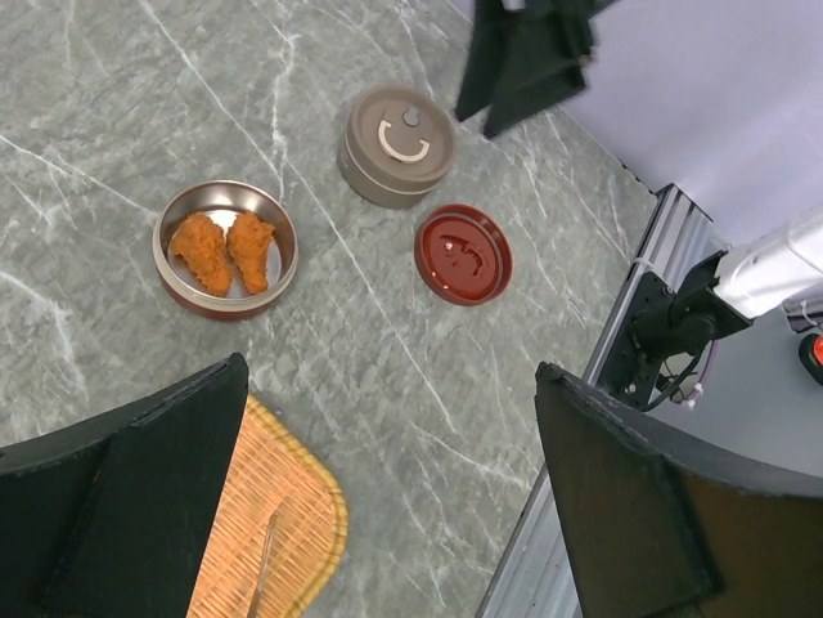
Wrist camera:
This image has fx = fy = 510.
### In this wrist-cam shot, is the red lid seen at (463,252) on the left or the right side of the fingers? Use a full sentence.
Compared with the jaws, the red lid seen at (463,252) is off to the right.

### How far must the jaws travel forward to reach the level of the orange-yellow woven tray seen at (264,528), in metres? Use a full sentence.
The approach-axis offset between the TCP and the orange-yellow woven tray seen at (264,528) is 0.038 metres.

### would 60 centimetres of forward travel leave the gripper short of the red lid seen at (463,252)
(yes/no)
No

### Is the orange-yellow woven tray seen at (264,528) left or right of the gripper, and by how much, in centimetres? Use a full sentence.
The TCP must translate sideways to align with the orange-yellow woven tray seen at (264,528), by 11.0 centimetres left.

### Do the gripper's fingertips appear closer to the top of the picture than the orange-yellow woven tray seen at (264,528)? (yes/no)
Yes.

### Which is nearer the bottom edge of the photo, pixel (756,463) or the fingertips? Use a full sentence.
Pixel (756,463) is closer to the bottom edge than the fingertips.

